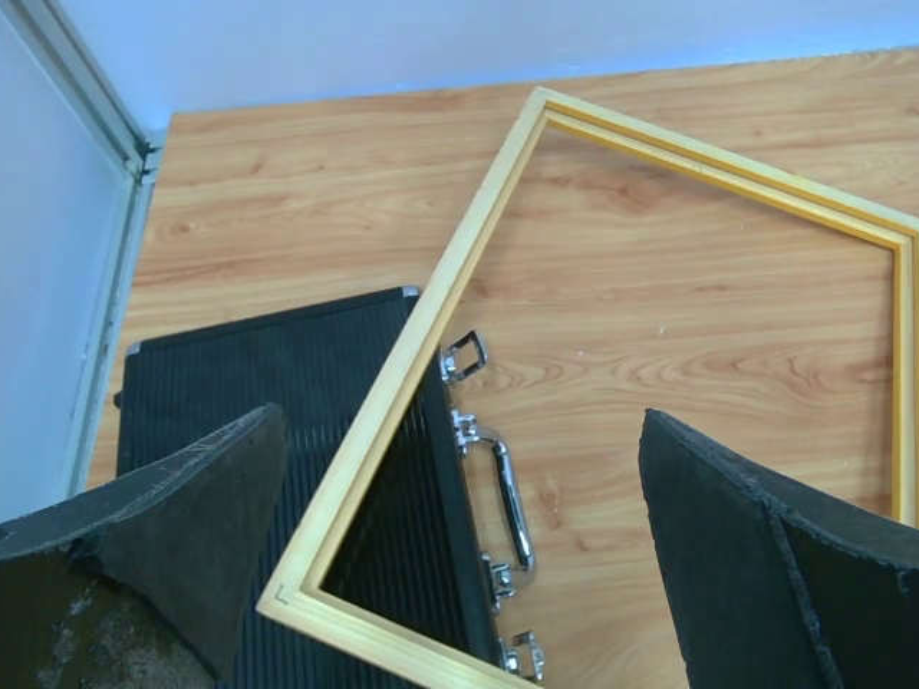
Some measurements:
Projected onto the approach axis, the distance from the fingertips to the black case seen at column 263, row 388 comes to 14.5 cm.
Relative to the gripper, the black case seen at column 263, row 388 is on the left.
